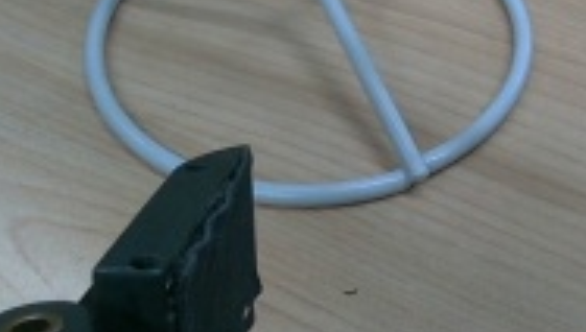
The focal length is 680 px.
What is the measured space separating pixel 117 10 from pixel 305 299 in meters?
0.120

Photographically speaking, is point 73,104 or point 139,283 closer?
point 139,283

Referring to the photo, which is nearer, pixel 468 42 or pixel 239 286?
pixel 239 286

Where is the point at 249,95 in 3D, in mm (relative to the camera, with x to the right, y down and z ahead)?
(-12, -20, 199)

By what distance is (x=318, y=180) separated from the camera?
0.179m

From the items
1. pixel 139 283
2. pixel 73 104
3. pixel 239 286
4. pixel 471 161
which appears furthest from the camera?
pixel 73 104

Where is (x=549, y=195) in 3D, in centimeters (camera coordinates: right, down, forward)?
(6.7, 0.8, 17.0)

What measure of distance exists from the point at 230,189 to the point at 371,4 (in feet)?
0.473

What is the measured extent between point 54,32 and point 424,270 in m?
0.138

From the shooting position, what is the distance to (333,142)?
7.33 inches

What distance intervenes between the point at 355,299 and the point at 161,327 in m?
0.092

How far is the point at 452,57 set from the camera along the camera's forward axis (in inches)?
8.02

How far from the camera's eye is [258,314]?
0.515 ft

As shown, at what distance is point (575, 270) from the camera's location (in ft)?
0.515

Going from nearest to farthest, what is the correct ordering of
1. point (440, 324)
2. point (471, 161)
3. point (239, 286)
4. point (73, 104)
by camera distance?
1. point (239, 286)
2. point (440, 324)
3. point (471, 161)
4. point (73, 104)

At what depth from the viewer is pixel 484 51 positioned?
205mm

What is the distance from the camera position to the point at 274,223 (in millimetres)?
171

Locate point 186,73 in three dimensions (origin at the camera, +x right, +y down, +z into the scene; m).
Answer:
(-0.030, -0.027, 0.206)

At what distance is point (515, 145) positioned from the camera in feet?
0.594

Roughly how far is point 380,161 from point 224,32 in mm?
69

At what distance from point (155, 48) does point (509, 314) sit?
0.427 ft

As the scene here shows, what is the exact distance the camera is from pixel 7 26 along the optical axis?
0.734ft
